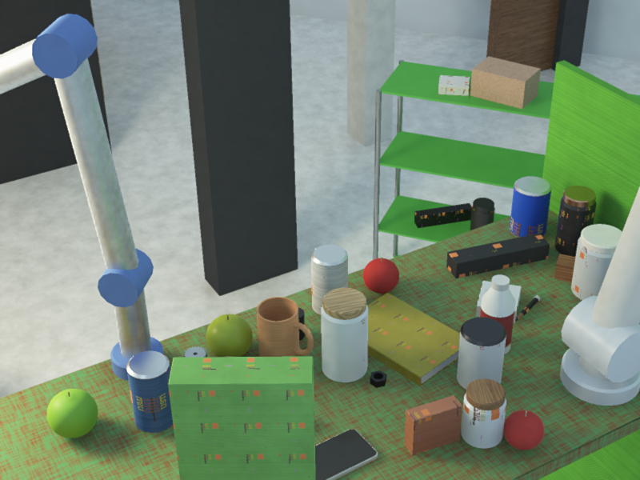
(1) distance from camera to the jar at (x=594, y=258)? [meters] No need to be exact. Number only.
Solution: 1.9
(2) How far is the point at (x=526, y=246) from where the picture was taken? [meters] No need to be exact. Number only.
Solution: 2.0
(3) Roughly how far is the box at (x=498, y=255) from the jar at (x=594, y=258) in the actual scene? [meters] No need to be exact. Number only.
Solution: 0.2
